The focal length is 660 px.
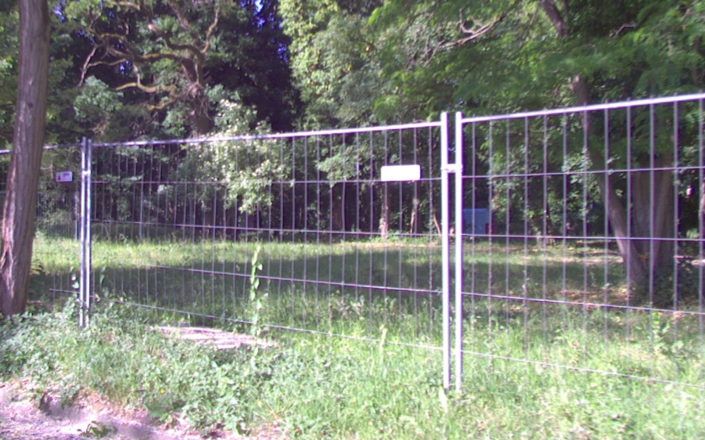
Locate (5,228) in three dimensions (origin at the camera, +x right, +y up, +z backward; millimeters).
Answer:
(-3282, -89, -5805)

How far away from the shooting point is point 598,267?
15.8m

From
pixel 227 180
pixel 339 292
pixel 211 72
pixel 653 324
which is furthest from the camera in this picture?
pixel 211 72

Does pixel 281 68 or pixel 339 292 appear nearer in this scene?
pixel 339 292

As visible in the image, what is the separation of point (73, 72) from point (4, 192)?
30.2m

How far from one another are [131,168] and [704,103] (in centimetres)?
2878

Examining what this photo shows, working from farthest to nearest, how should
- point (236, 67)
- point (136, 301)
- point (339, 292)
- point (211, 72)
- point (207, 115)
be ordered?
point (211, 72)
point (236, 67)
point (207, 115)
point (339, 292)
point (136, 301)

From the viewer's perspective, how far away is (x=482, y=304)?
8.57m

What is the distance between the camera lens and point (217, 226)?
95.9 ft

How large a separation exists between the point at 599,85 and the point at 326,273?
562 cm

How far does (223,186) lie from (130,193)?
9476mm

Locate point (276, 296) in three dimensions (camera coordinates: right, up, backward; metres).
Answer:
(-1.01, -0.97, -8.64)

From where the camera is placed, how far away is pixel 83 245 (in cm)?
585

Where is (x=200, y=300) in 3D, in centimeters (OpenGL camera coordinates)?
(-213, -110, -902)

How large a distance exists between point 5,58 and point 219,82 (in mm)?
25903

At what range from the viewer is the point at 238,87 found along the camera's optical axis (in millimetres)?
32153

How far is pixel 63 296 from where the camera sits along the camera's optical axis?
29.2ft

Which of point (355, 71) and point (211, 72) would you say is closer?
point (355, 71)

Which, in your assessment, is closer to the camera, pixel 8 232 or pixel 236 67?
pixel 8 232

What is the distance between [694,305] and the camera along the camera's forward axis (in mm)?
8917

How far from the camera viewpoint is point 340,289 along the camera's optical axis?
9600 mm

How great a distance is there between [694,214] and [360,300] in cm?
2596

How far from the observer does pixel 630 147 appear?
893cm
